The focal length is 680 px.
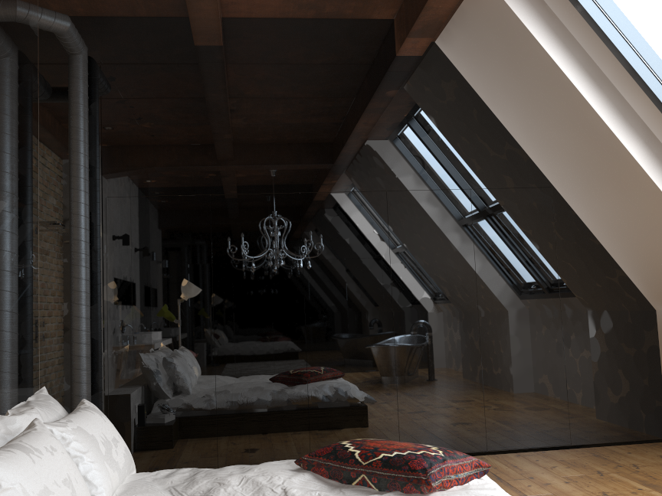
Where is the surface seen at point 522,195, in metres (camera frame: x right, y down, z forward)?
(1.50, -0.41, 5.30)

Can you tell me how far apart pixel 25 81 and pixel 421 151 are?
110 inches

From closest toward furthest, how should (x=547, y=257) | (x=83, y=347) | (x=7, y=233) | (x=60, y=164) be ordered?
(x=7, y=233) < (x=83, y=347) < (x=60, y=164) < (x=547, y=257)

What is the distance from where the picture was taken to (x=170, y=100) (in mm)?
5040

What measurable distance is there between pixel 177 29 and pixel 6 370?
2.87 metres

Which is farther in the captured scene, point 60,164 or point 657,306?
point 657,306

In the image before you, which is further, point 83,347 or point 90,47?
point 90,47

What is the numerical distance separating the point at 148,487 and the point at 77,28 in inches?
141

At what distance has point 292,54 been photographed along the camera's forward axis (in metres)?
5.18

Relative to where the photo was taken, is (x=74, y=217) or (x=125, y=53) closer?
(x=74, y=217)

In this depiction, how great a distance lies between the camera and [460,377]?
511 centimetres

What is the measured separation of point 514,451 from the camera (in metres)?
5.10

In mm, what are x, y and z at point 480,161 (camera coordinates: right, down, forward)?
(1160, -671, 5286)

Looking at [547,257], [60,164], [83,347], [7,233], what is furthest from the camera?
[547,257]

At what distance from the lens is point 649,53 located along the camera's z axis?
13.0ft

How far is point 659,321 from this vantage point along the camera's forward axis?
5.31 m

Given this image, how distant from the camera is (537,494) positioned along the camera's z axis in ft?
13.0

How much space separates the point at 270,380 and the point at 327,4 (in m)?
2.80

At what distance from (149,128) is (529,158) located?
2921 millimetres

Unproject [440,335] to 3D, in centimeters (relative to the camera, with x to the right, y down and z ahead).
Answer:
(82, 66, 512)

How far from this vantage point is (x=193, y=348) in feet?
16.0

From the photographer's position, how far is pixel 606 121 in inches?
168

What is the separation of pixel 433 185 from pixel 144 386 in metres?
2.60
